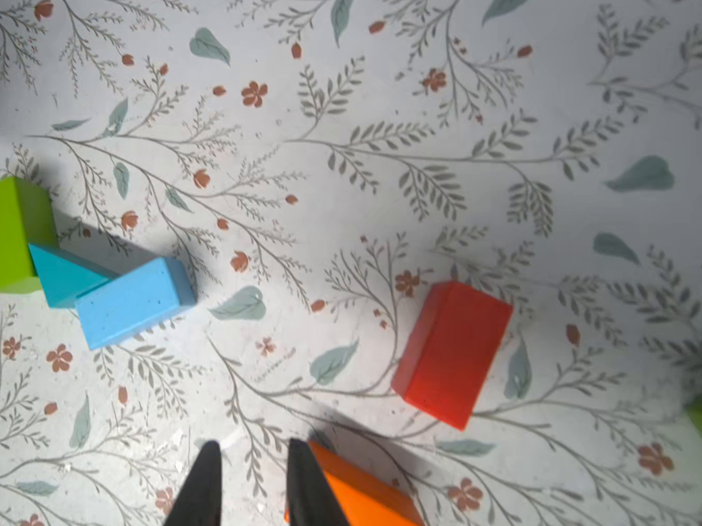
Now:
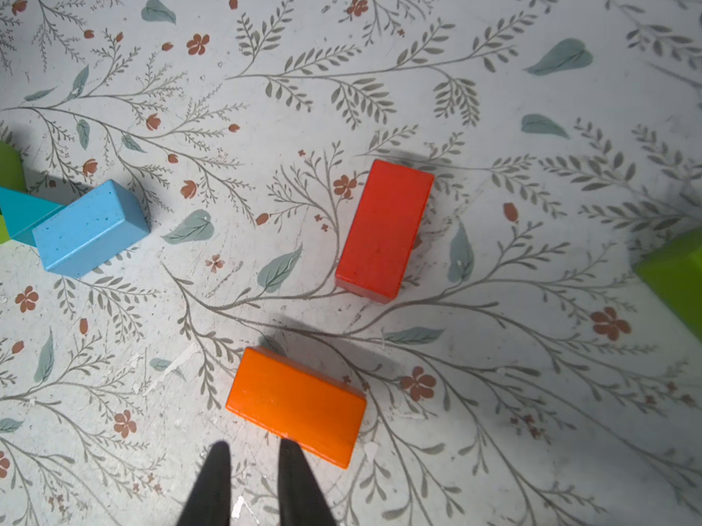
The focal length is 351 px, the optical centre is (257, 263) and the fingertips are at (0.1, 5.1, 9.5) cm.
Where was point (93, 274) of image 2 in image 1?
[134, 341]
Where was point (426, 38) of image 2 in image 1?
[505, 129]
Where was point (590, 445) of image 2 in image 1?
out of view
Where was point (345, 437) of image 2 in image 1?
out of view
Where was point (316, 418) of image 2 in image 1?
out of view
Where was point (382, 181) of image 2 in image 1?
[460, 305]
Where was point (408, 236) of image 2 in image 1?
[482, 367]
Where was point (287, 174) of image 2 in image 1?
[347, 261]
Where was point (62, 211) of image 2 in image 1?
[109, 286]
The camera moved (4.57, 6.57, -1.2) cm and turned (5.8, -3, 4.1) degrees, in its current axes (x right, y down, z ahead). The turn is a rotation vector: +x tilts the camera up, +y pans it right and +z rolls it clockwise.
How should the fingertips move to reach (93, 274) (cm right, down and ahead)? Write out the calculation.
Same point in image 1: (134, 341)
Lens distortion: small
Corrected for the turn = (134, 341) rotated by (-5.8, 3, -4.1) degrees = (158, 386)
Parallax in y = 386 - 274 = 112 px
Pixels from centre = 386 - 263 = 123 px
Depth = (focal length · move down - pixels from centre · move ahead) / parallax = (351 · 6.57 - 123 · (-1.2)) / 112 = (2306.07 - (-147.6)) / 112 = 2453.67 / 112 = 21.9 cm
Right of the camera = (x - centre x) · depth / focal length = (93 - 257) · 21.9 / 351 = -10.2 cm
Down from the camera = (y - centre y) · depth / focal length = (274 - 263) · 21.9 / 351 = 0.7 cm
Offset = (right, down, depth) - fingertips = (-10.2, 0.7, 21.9) - (0.1, 5.1, 9.5) = (-10.3, -4.4, 12.4) cm
Between the fingers? no
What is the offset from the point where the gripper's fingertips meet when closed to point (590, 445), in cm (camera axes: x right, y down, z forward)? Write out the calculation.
Same point in image 1: out of view, so can't triangulate
Depth ≈ 15.7 cm
Right of the camera ≈ 15.0 cm
Down from the camera ≈ 7.7 cm
Offset = (right, down, depth) - fingertips = (15.0, 7.7, 15.7) - (0.1, 5.1, 9.5) = (14.9, 2.6, 6.2) cm
Between the fingers? no
